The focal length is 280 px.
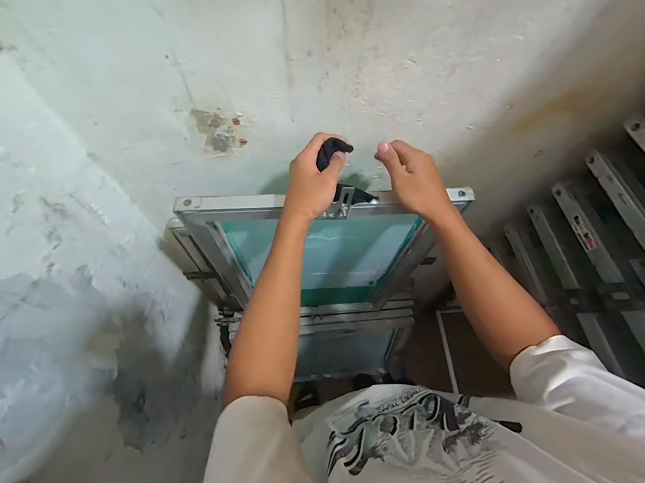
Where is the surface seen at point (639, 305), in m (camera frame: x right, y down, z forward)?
(0.494, 0.101, 0.439)

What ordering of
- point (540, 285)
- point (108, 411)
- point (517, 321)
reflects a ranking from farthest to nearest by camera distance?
point (540, 285) → point (108, 411) → point (517, 321)

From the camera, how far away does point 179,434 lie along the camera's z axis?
2.401 ft

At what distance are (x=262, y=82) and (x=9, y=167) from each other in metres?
0.33

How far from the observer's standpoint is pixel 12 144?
350 millimetres

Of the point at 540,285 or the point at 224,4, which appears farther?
the point at 540,285

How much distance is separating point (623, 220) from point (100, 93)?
0.82 metres

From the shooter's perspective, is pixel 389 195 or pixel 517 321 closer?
pixel 517 321

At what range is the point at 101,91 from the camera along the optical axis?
39.3 cm

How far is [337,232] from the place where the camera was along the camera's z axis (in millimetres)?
566

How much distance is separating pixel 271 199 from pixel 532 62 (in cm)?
42.9

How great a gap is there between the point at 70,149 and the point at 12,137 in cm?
9.5

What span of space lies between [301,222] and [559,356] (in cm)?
33.8

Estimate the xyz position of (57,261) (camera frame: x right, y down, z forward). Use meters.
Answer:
(-0.381, 0.029, 0.405)

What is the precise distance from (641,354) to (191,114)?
2.586ft

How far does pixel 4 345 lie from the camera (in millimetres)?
326

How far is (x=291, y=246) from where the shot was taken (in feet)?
1.21

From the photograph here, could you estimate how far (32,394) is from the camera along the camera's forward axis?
1.168 feet

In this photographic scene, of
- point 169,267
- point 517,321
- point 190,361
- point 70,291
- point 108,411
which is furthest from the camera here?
point 190,361

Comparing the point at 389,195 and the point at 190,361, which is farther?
the point at 190,361

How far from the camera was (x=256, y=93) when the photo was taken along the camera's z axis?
411mm

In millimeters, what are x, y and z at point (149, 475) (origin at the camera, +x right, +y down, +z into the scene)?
(-355, 481, 576)

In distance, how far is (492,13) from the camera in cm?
33.8
